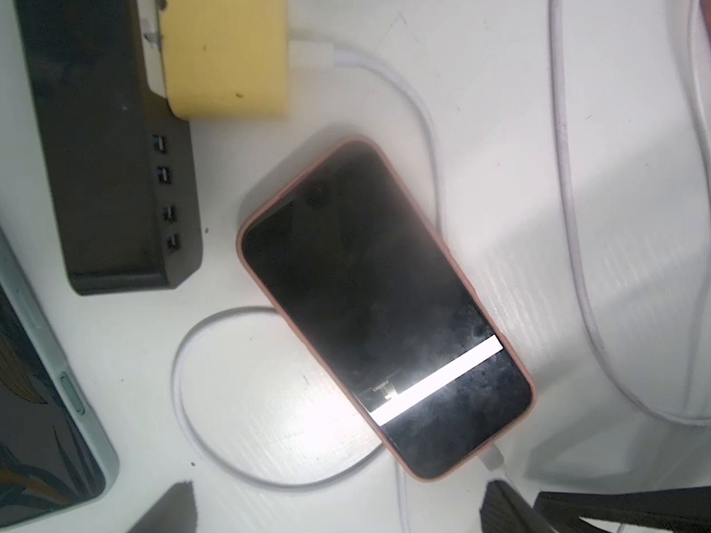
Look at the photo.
**Question:** the yellow charger less than 20 cm from the end effector fingertips
Answer yes or no.
**Answer:** Yes

**Question:** How far ahead of the fingertips, along the approach axis, is the pink-cased phone @ [362, 411] (centimetres)?
**Answer:** Around 7.3 cm

**Question:** What's the left-right and up-down distance between where the gripper is pointing and the black power strip (centimetres)?
**Answer:** 6.5 cm left; 7.1 cm up

**Question:** Would the black power strip remain out ahead of the end effector after it moves 11 cm forward? Answer yes or no.
**Answer:** No

**Question:** Please check if the fingers are aligned to the pink-cased phone @ [362, 411] within 3.7 cm. Answer yes or no.
**Answer:** No

